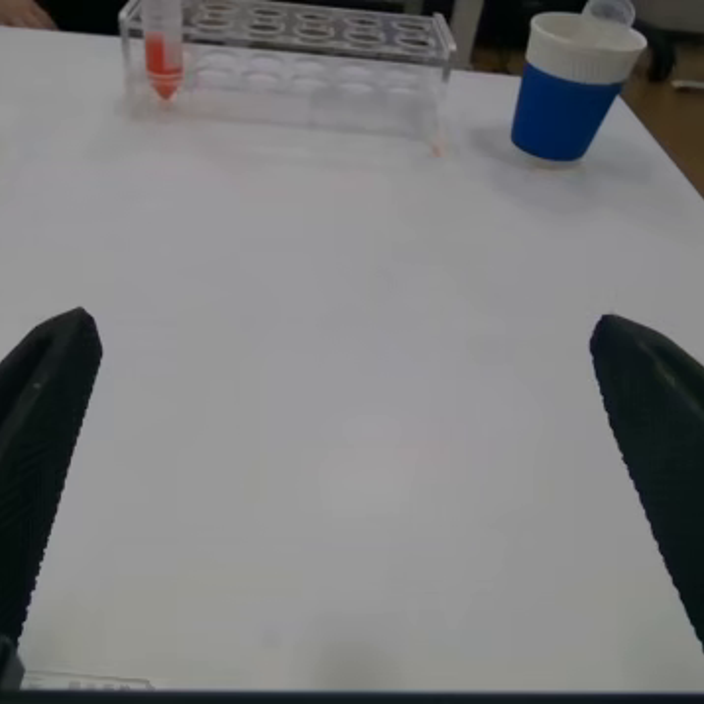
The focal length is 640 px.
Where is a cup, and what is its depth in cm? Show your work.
Position in the image: (581, 59)
Edges: (524, 78), (614, 99)
Span in the image = sqrt((614 - 524)^2 + (99 - 78)^2) = 92 px
True span: about 6.3 cm
Distance from the camera = focal length * true span / span in the image = 640 * 6.3 / 92 = 43.8 cm
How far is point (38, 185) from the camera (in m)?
0.41
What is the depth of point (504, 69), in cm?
266.1
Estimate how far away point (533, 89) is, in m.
0.46
